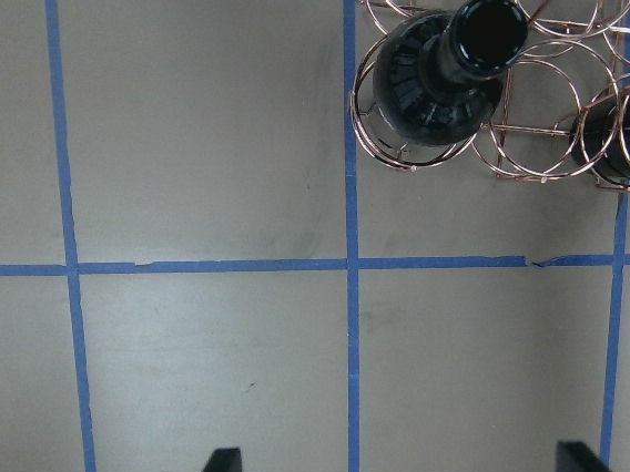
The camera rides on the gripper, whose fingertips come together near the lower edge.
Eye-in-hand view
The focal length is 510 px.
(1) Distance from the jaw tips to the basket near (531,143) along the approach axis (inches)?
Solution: About 11.5 in
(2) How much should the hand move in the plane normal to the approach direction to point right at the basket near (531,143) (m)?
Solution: Right: 0.136 m / up: 0.136 m
